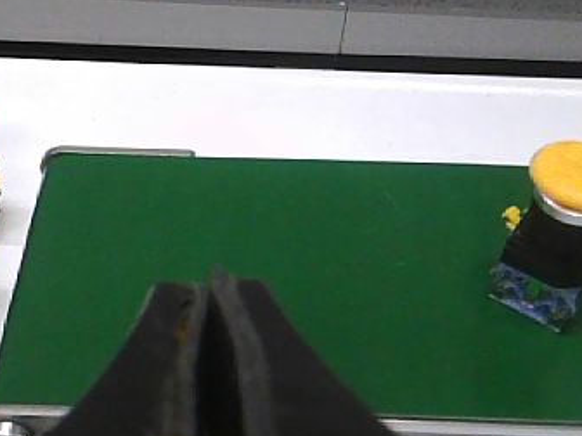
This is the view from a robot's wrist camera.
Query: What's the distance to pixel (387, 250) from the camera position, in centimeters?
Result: 40.4 centimeters.
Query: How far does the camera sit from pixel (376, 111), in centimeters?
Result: 59.3 centimeters.
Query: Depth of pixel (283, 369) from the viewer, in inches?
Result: 3.6 inches.
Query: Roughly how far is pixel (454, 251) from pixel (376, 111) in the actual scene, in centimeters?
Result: 20.7 centimeters.
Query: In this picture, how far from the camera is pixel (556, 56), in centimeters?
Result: 63.5 centimeters.
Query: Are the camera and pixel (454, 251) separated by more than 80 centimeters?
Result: No.
